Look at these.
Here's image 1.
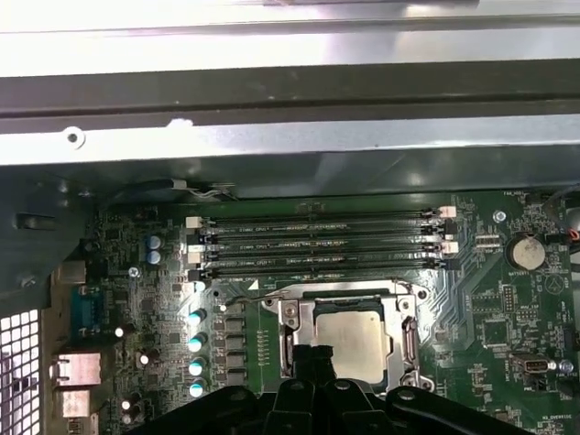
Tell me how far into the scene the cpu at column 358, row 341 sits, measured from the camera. About 21.3 centimeters.
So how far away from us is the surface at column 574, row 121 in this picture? About 7.8 centimeters.
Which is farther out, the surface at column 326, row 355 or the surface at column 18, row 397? The surface at column 18, row 397.
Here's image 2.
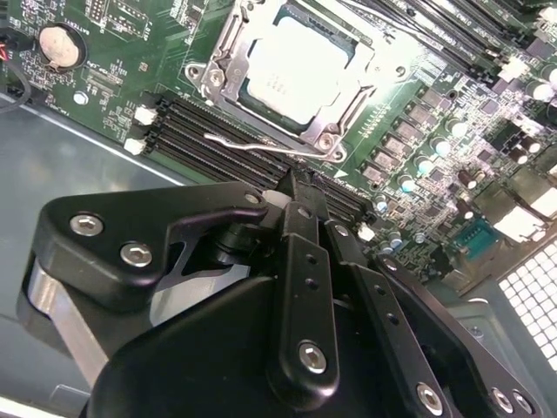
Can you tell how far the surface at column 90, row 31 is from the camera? About 17.8 centimeters.
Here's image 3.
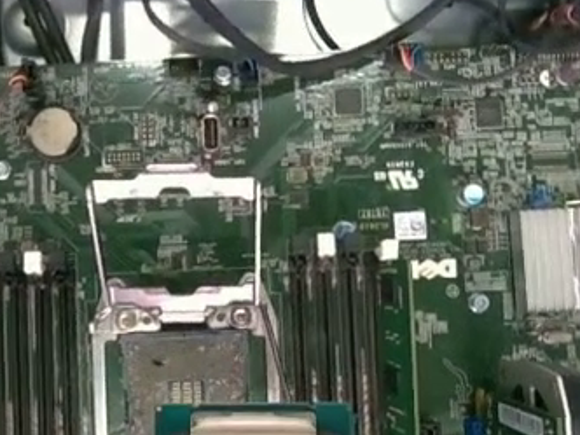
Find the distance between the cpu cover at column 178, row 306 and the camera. About 27.1 centimeters.
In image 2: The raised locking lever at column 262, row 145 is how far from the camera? About 20.4 centimeters.
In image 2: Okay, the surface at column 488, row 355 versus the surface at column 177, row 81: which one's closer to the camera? The surface at column 488, row 355.
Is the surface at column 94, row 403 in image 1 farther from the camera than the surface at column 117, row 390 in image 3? No.
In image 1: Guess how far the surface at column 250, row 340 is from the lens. About 21.9 centimeters.
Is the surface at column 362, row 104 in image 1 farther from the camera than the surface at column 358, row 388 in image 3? No.
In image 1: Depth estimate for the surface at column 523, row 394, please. About 22.1 centimeters.
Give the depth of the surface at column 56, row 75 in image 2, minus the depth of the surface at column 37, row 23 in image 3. -10.1 centimeters.
